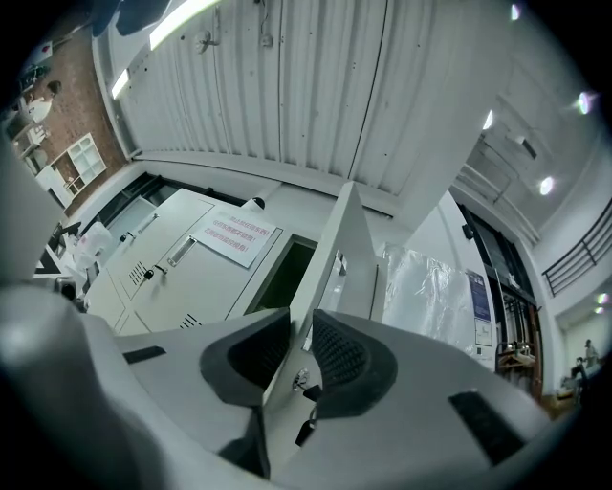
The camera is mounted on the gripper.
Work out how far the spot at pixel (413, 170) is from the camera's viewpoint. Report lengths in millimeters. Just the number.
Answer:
931
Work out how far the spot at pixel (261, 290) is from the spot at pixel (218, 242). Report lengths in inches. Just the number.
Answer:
7.3
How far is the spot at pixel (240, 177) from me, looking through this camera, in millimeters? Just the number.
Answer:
1442
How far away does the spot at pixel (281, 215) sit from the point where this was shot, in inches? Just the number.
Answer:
44.6
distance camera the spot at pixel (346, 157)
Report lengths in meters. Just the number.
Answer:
1.150
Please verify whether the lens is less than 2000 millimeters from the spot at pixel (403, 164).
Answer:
yes
